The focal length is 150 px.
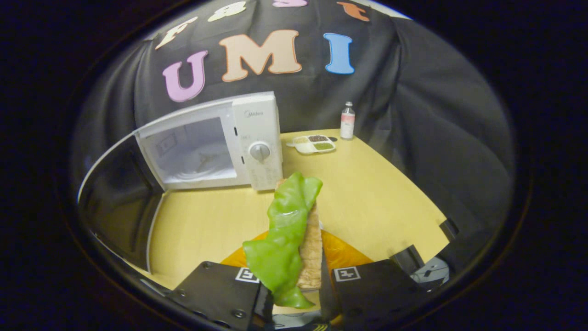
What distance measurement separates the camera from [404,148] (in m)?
0.73

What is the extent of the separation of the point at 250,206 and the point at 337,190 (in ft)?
0.76

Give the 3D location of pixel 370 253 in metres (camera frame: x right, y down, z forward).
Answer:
(0.153, 0.191, 0.211)

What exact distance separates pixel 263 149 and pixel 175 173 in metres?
0.35

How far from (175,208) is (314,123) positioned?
0.73 meters

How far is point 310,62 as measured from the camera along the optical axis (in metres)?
0.49

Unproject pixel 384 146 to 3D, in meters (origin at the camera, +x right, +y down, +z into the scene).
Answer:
(0.610, -0.165, 0.840)

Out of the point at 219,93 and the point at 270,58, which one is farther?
the point at 219,93

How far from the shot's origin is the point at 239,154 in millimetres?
337

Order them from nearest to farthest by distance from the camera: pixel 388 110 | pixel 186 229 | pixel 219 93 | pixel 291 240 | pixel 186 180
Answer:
pixel 291 240 → pixel 186 229 → pixel 186 180 → pixel 219 93 → pixel 388 110

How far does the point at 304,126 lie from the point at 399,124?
61.9 centimetres

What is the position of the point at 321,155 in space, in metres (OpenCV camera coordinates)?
(0.105, -0.054, 0.534)

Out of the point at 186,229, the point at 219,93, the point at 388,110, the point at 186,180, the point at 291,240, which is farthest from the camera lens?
the point at 388,110

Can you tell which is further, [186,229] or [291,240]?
[186,229]

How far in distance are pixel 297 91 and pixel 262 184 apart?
1.697 ft

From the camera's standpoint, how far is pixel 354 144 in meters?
0.61

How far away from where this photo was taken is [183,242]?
0.744 ft

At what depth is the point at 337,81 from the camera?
1.887 feet

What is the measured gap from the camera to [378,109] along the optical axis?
0.70m

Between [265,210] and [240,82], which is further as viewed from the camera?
[240,82]

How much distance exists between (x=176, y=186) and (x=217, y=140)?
263mm

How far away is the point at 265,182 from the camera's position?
0.37 m

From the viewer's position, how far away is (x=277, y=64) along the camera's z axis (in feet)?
1.60
